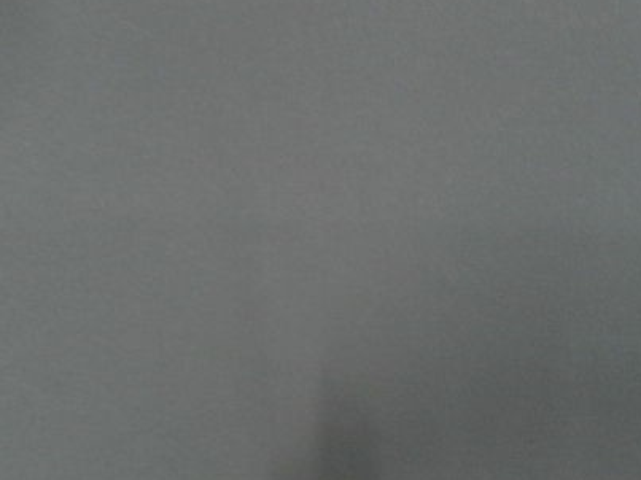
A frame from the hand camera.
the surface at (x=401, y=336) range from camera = 0.18 m.
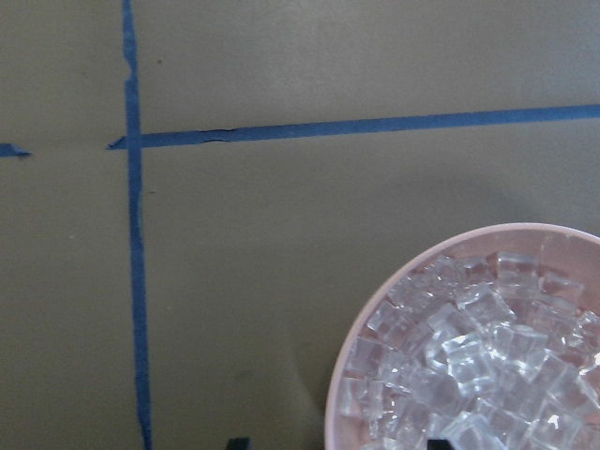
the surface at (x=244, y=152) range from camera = 0.32 m.
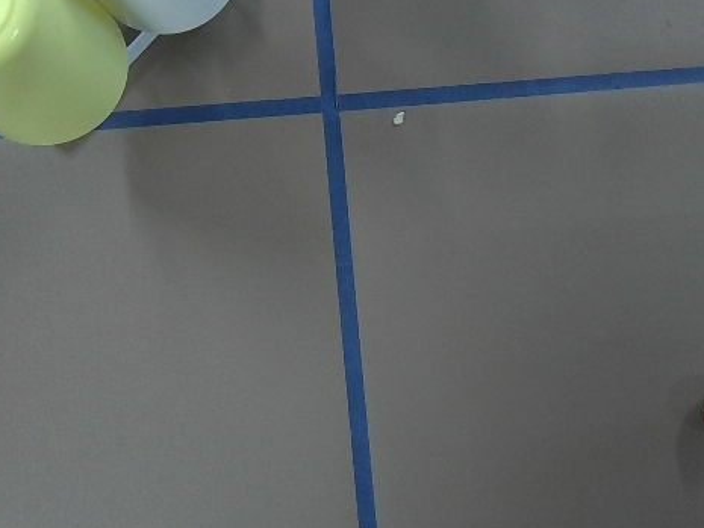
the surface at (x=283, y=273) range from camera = 0.40 m.
